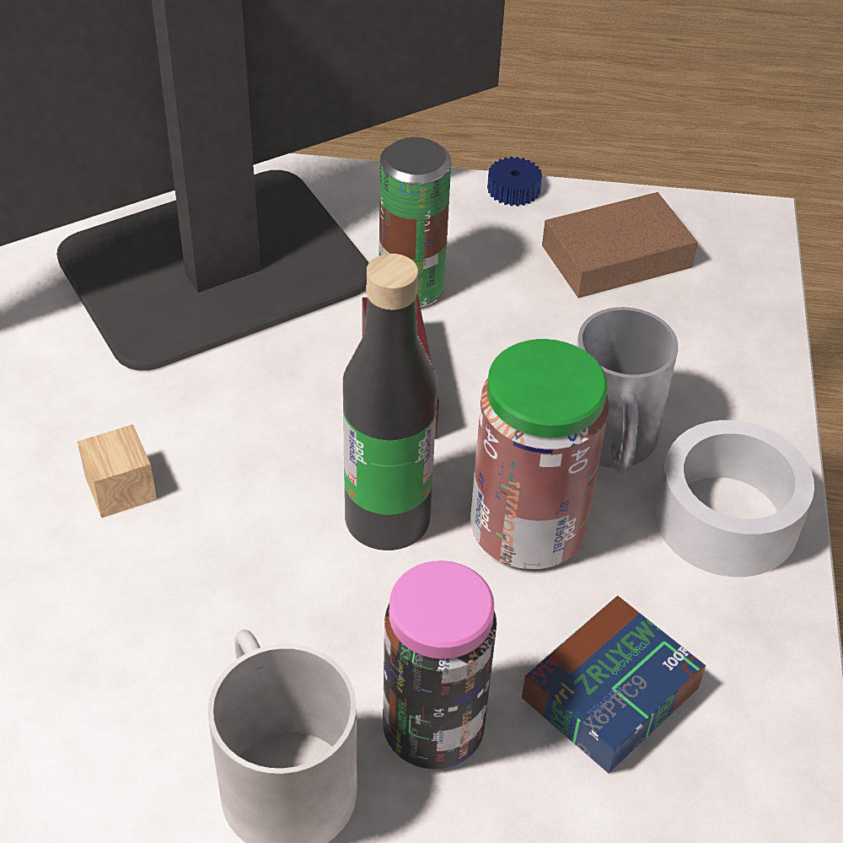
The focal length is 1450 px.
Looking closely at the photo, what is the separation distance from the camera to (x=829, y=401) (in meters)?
2.154

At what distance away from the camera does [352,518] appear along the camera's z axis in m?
0.992

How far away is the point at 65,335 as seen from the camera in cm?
113.0

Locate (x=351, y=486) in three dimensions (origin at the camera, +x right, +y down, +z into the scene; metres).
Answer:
(-0.047, 0.044, 0.969)

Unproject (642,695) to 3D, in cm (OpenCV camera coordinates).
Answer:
(13.6, 16.9, 89.6)

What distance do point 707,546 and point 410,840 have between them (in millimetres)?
284

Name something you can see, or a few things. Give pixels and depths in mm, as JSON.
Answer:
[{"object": "mug", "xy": [284, 730], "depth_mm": 897}, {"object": "block", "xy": [117, 470], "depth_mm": 989}]

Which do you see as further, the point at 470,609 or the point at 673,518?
the point at 673,518

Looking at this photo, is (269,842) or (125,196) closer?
(269,842)

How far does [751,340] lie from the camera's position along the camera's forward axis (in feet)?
3.769

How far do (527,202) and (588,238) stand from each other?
0.310 ft

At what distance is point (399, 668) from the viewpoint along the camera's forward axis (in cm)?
81.8

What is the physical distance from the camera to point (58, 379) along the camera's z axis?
109.9 centimetres

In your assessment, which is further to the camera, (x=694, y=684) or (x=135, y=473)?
(x=135, y=473)

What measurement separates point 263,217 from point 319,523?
0.320 meters

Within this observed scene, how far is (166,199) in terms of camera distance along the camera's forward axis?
4.079ft

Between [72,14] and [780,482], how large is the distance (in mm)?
576

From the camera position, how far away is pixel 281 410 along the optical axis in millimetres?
1085
